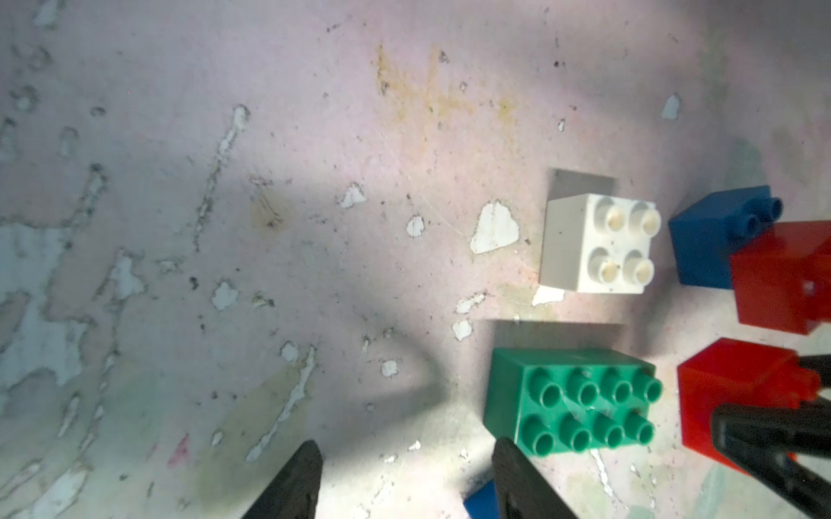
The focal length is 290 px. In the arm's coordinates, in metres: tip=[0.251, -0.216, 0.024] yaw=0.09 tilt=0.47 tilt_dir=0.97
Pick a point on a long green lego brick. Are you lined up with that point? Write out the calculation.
Long green lego brick: at (569, 401)
Going straight down, the gripper lands at: (396, 421)
Error right in the picture ≈ 0.060 m
Error up in the picture ≈ 0.008 m
Picture right, in the arm's axes = (cos(yaw), sin(yaw)) = (cos(0.09), sin(0.09)) = (0.996, 0.090)
Picture up, in the arm's axes = (-sin(yaw), cos(yaw)) = (-0.090, 0.996)
Move = error right · picture right + error up · picture up = 0.060 · (0.996, 0.090) + 0.008 · (-0.090, 0.996) = (0.059, 0.013) m
Target = tip + move = (0.251, -0.216) + (0.059, 0.013) = (0.310, -0.203) m
Length of the move = √(0.059² + 0.013²) = 0.060 m
Lined up (within 0.02 m)? 0.060 ≥ 0.02, so no
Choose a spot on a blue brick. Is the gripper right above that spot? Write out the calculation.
Blue brick: at (723, 222)
Going straight down, the gripper lands at: (396, 421)
Error right in the picture ≈ 0.131 m
Error up in the picture ≈ 0.069 m
Picture right, in the arm's axes = (cos(yaw), sin(yaw)) = (cos(0.09), sin(0.09)) = (0.996, 0.090)
Picture up, in the arm's axes = (-sin(yaw), cos(yaw)) = (-0.090, 0.996)
Move = error right · picture right + error up · picture up = 0.131 · (0.996, 0.090) + 0.069 · (-0.090, 0.996) = (0.124, 0.081) m
Target = tip + move = (0.251, -0.216) + (0.124, 0.081) = (0.375, -0.135) m
Length of the move = √(0.124² + 0.081²) = 0.148 m
Lined up (within 0.02 m)? 0.148 ≥ 0.02, so no
